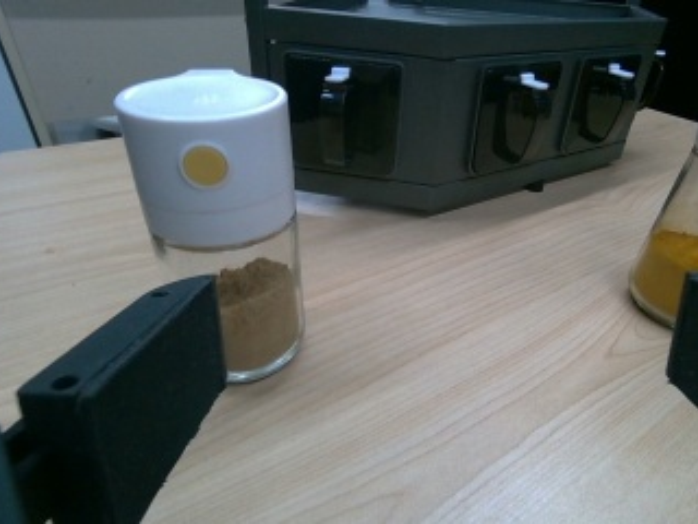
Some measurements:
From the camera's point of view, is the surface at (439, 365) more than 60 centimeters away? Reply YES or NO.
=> NO
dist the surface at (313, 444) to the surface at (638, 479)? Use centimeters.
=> About 15 centimeters, straight-line.
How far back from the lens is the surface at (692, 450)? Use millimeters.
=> 209 millimeters, roughly.
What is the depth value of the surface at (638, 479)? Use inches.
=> Roughly 8 inches.
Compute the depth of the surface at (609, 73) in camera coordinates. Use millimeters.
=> 411 millimeters or so.
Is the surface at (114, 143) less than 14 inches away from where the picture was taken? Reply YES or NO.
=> NO
